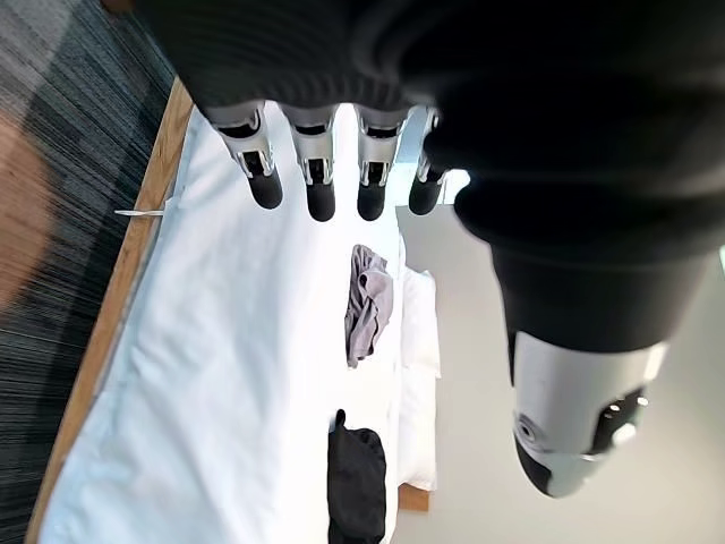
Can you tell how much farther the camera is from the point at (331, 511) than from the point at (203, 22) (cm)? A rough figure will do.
about 42 cm
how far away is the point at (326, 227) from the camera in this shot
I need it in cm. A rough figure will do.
about 51 cm
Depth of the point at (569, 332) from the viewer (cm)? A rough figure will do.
about 7 cm
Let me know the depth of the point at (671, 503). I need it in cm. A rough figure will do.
about 108 cm
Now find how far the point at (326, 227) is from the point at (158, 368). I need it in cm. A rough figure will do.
about 28 cm
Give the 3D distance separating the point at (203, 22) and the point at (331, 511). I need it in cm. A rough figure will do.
about 54 cm
